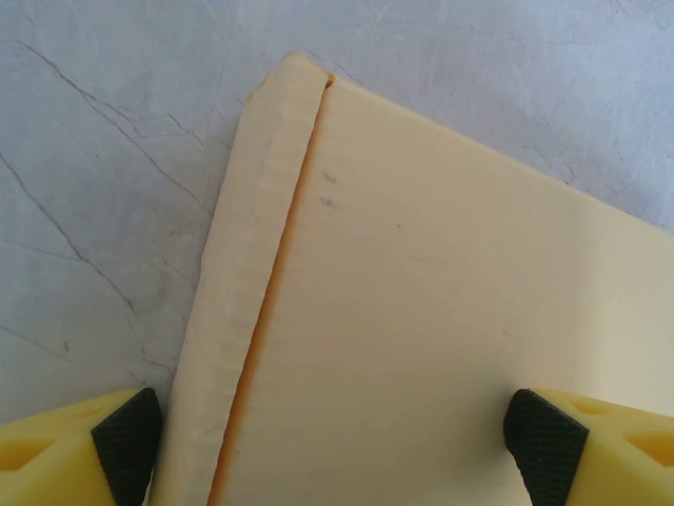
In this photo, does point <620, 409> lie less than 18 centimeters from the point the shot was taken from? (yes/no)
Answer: Yes
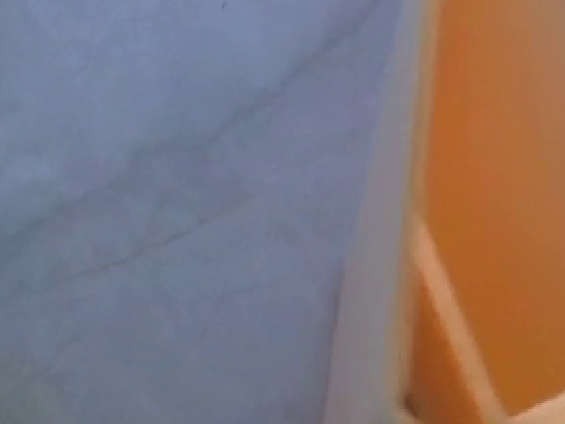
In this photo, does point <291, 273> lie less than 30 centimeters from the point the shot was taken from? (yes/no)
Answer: Yes
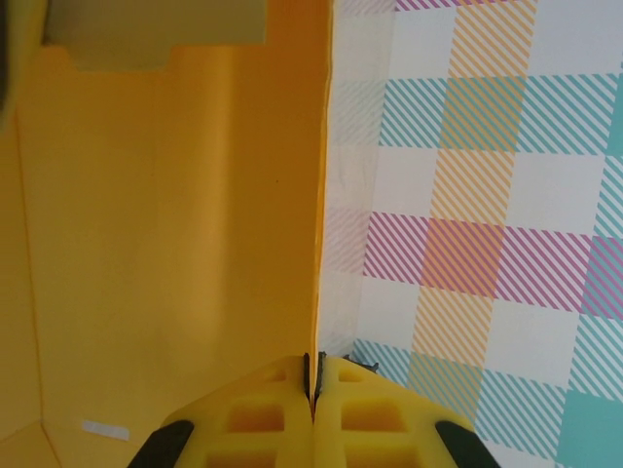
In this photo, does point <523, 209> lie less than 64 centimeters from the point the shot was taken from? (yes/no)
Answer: Yes
